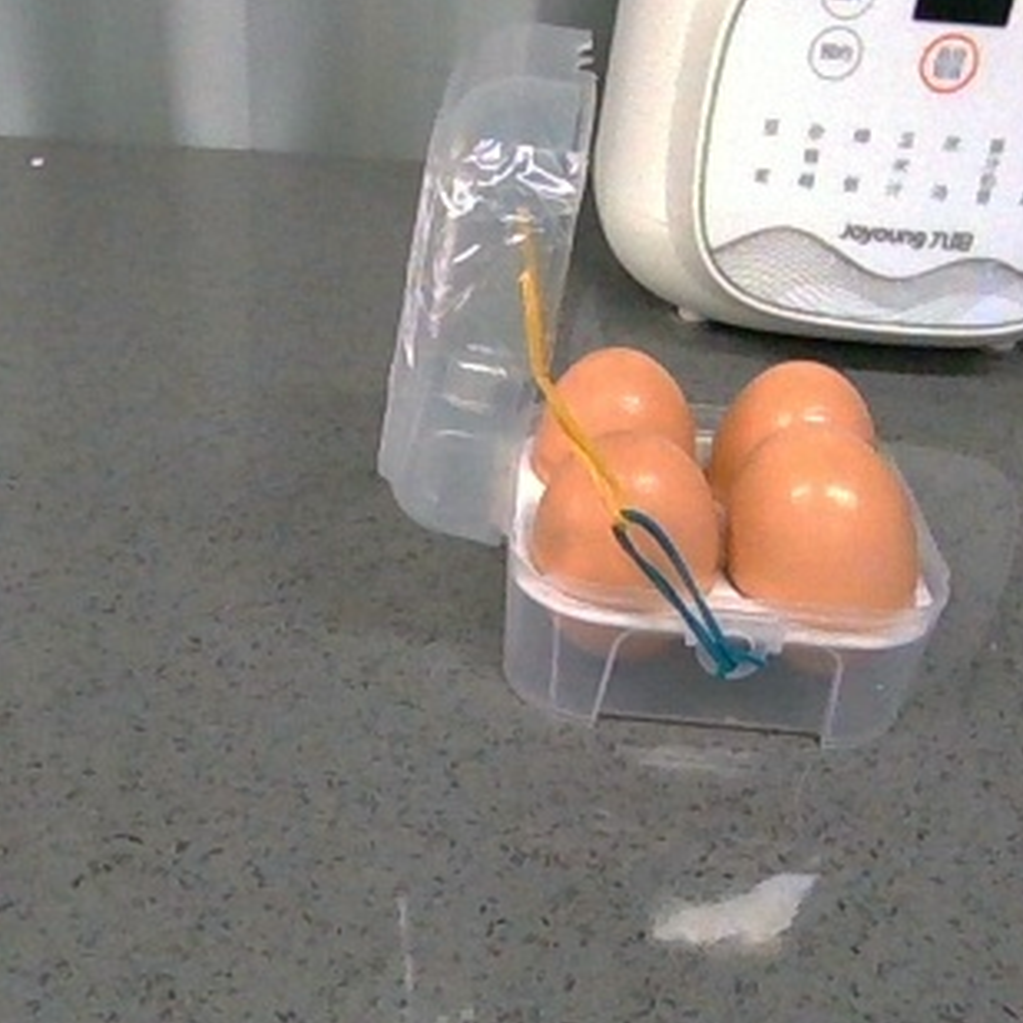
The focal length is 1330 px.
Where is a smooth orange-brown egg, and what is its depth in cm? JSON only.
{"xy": [816, 508], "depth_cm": 28.4}
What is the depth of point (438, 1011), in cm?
23.3
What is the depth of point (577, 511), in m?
0.285
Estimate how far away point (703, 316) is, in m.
0.514
